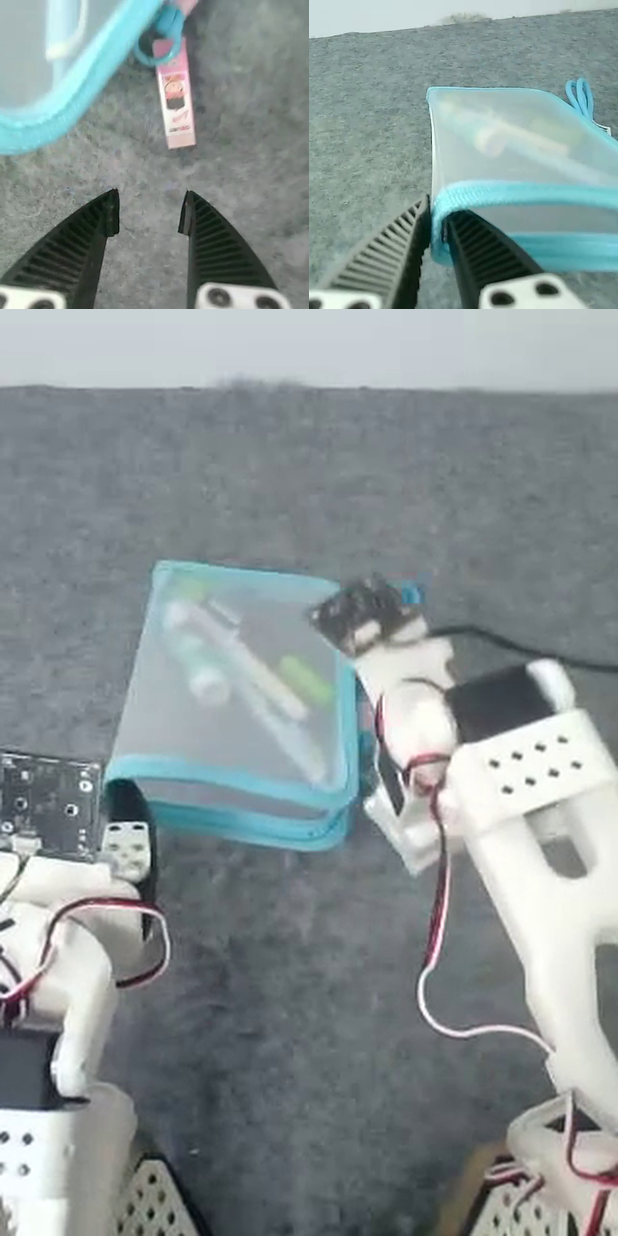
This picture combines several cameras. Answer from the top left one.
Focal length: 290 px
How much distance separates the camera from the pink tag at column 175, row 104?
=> 16.2 centimetres or so.
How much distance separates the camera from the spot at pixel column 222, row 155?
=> 18.9 centimetres or so.
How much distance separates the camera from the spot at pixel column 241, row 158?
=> 19.0 centimetres or so.
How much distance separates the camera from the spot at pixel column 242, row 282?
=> 8.2 centimetres or so.
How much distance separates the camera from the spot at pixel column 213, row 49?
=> 17.0 centimetres or so.
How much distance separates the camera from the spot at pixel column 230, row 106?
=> 18.0 centimetres or so.
